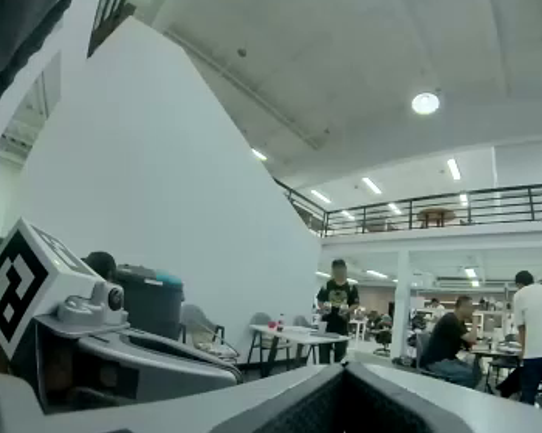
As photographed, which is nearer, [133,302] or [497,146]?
[133,302]

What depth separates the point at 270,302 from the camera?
320.8 centimetres

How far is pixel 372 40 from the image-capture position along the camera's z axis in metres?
3.934

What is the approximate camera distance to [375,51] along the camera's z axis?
409.7 cm

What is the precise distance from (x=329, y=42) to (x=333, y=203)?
608.4cm

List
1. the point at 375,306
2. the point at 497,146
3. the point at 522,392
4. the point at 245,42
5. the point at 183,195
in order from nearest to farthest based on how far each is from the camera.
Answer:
the point at 522,392 → the point at 183,195 → the point at 497,146 → the point at 245,42 → the point at 375,306

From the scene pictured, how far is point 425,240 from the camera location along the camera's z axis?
3941 millimetres

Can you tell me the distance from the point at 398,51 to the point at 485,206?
3.655 m

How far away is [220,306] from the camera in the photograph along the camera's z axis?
8.852 feet

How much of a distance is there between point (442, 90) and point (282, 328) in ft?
18.852

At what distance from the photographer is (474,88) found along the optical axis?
3619mm

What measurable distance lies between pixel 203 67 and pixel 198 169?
4.407 m

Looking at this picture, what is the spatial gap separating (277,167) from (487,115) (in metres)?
6.628

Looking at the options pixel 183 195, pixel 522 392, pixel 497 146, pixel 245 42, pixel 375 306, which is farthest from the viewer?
pixel 375 306

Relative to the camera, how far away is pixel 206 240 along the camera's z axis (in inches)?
107.73

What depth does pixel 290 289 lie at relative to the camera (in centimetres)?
350.0

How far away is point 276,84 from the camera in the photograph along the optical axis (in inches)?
227.56

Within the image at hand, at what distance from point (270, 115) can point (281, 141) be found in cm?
112.5

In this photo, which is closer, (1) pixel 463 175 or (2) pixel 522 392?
(2) pixel 522 392

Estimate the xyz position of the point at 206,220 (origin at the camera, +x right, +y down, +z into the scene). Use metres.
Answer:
(-0.735, 0.037, 2.781)

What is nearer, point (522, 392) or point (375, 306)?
point (522, 392)

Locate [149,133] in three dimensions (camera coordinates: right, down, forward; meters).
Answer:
(-1.275, -0.854, 2.432)

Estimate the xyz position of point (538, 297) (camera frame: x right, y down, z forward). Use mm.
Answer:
(1972, 572, 948)
